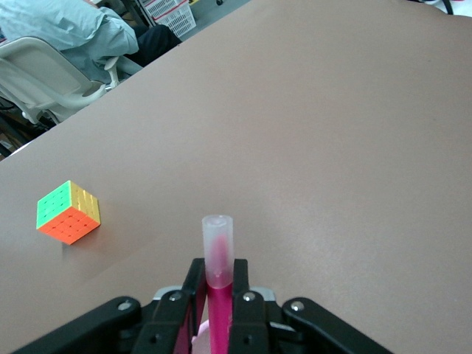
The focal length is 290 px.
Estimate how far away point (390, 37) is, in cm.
43.3
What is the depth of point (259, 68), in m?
0.52
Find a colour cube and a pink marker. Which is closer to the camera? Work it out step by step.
Colour cube: at (68, 212), depth ≈ 40.4 cm
Pink marker: at (217, 225), depth ≈ 13.5 cm
Depths: 13.5 < 40.4
Closer to the camera: pink marker
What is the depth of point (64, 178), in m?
0.55
